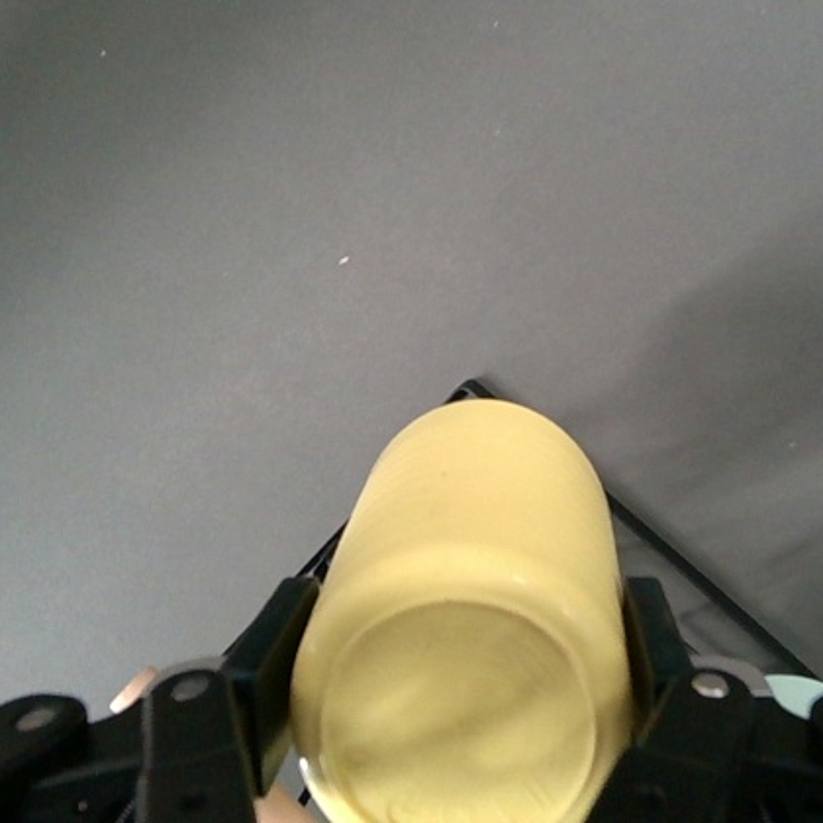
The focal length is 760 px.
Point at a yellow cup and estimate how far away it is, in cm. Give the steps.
Position in the image: (463, 677)
Opposite edges: (314, 611), (620, 611)
Span in the image = 620 − 314 = 306 px
Real span ≈ 5.4 cm
Depth = focal length × real span / span in the image = 760 × 5.4 / 306 = 13.4 cm
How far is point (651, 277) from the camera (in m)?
0.318
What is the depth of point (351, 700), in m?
0.128
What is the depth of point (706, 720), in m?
0.104
